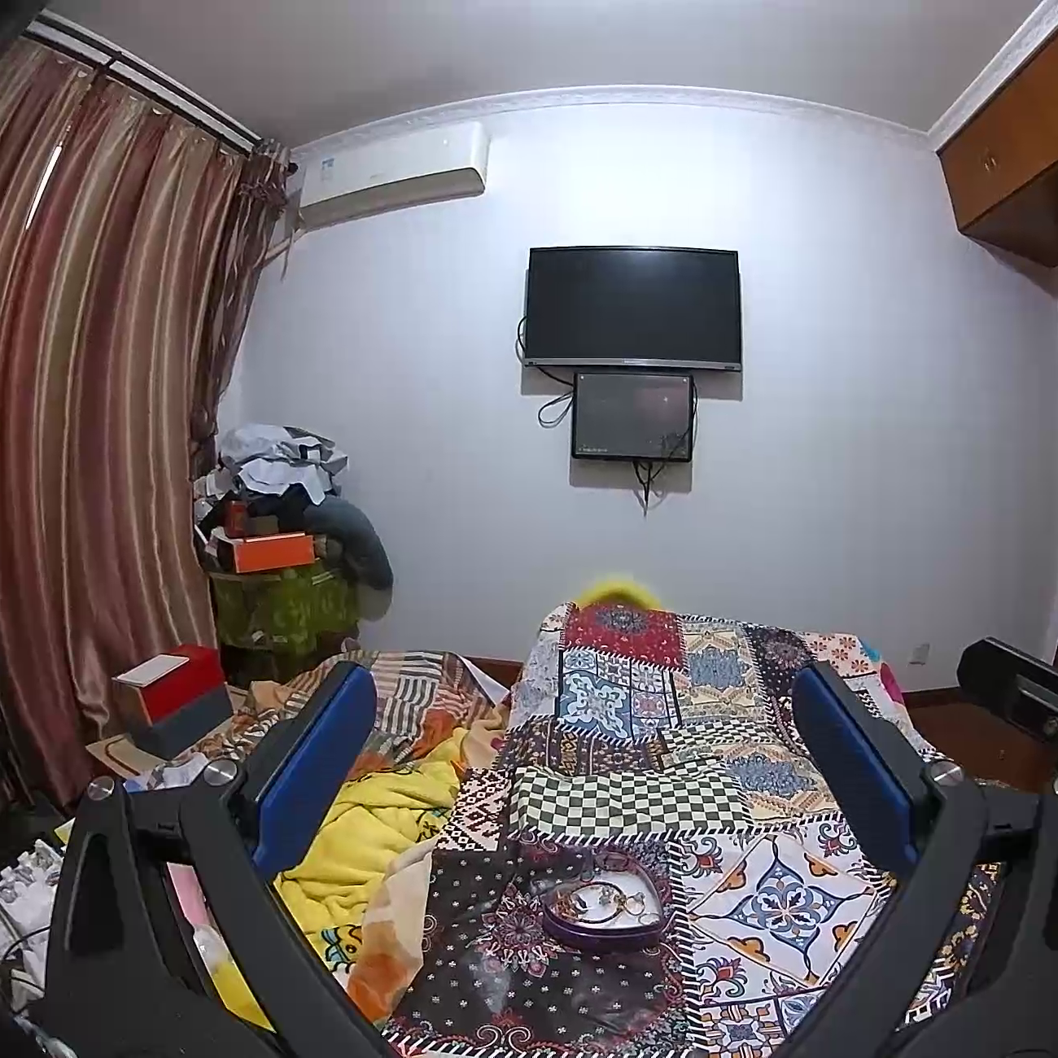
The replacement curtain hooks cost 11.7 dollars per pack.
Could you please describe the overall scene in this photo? This is a lived-in room with striped curtains on the left, an air conditioner high on a pale wall and screens mounted on that wall. A patterned patchwork cover and a yellow blanket are spread out in front, with boxes and piled fabric to the left. The two arms of a gripper with blue pads reach in from the lower edges.
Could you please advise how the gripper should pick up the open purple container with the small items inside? Grip it gently by its outer sides and keep it level so that nothing inside spills out.
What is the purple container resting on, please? The patchwork cover
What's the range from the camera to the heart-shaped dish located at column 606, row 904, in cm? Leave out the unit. 33.1
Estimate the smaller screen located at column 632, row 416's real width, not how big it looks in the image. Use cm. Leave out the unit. 40.0
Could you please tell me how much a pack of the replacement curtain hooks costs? A pack of the replacement curtain hooks costs 11.7 dollars.
